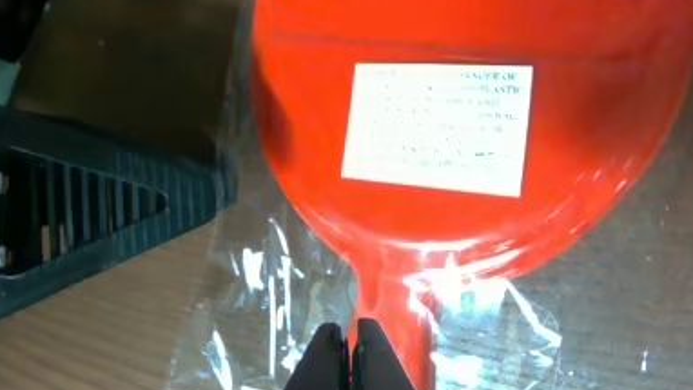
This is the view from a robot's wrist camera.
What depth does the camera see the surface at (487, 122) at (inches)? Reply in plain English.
The distance from the camera to the surface at (487, 122) is 7.2 inches.
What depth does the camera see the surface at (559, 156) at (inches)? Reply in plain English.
The distance from the camera to the surface at (559, 156) is 6.9 inches.
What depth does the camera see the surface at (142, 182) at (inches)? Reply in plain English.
The distance from the camera to the surface at (142, 182) is 6.6 inches.
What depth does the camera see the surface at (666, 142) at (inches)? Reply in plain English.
The distance from the camera to the surface at (666, 142) is 7.2 inches.
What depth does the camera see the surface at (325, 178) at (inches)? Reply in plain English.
The distance from the camera to the surface at (325, 178) is 8.1 inches.
